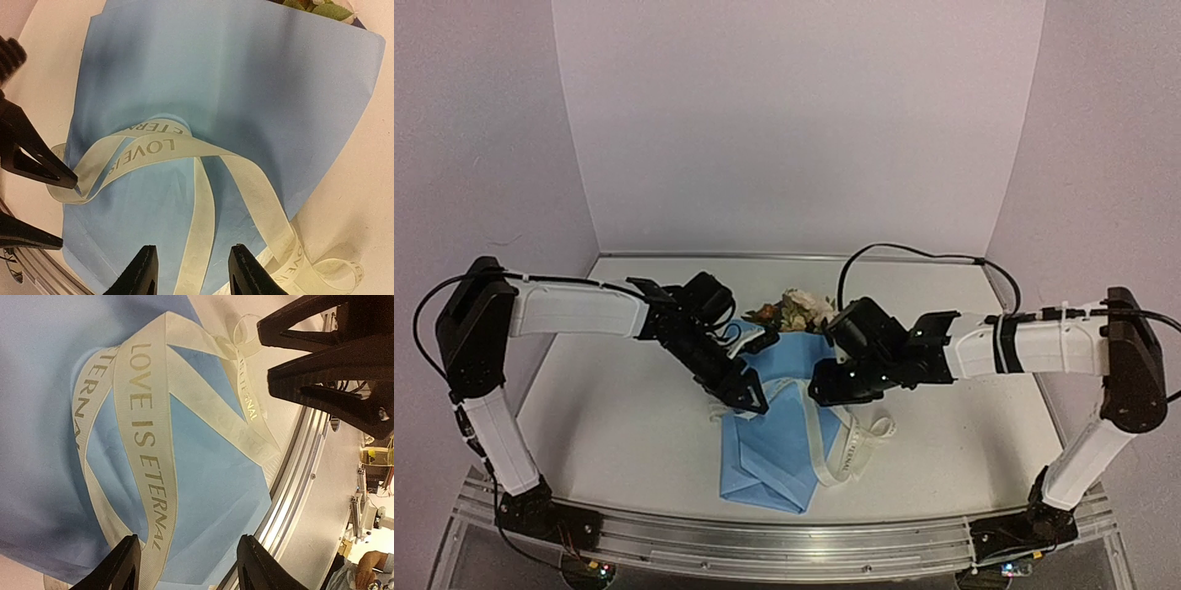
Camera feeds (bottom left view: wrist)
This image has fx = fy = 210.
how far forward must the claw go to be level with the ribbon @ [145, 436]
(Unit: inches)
approx. 0.7 in
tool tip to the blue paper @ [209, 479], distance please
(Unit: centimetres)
approx. 7.6 cm
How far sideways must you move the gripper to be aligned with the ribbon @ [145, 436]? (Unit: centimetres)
left by 2.0 cm
